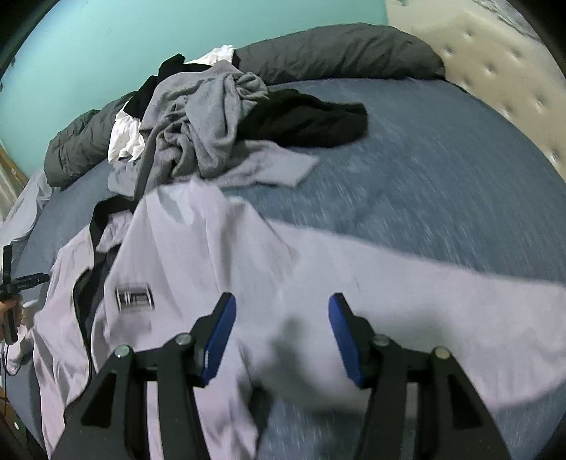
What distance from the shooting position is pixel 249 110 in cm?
30.9

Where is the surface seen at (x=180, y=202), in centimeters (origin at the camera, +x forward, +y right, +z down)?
(23.6, -12.0, -4.9)

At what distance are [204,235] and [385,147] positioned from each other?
1.024 feet

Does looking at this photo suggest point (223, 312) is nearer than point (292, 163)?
Yes

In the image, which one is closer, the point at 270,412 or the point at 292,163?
the point at 270,412

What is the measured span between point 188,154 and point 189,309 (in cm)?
23.3

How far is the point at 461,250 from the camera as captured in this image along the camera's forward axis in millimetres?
189

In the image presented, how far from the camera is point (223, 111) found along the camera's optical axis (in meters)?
0.313

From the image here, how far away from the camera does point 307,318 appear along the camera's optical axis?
182mm

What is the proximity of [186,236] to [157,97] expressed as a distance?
1.551 ft

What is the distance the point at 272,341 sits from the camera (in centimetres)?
17.3

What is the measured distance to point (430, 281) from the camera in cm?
17.5

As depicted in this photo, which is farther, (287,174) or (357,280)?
(287,174)

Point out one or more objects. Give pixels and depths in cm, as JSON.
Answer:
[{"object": "pale lilac shirt", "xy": [212, 255], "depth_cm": 20.9}, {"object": "blue textured cover", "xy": [442, 170], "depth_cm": 26.1}]

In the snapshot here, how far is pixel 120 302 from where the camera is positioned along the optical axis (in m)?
0.179

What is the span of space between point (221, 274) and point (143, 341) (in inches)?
4.80

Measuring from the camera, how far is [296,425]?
0.143 m

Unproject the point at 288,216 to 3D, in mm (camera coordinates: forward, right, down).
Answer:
(264, 7, -34)
